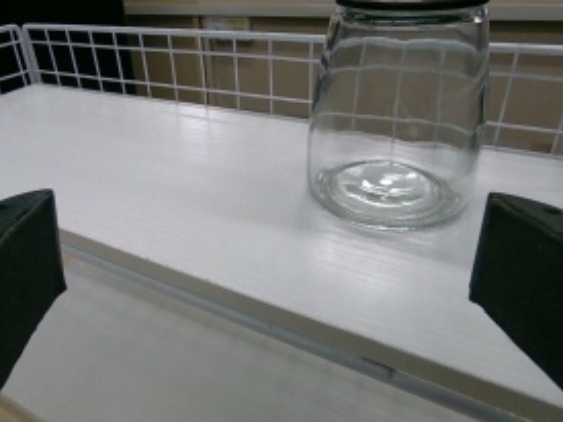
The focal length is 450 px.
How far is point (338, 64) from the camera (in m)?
0.16
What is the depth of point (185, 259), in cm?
16.3
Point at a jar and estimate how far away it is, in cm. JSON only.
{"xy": [400, 105], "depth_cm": 14.8}
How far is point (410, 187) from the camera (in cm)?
16.0
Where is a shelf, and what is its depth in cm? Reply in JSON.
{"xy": [127, 166], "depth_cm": 23.4}
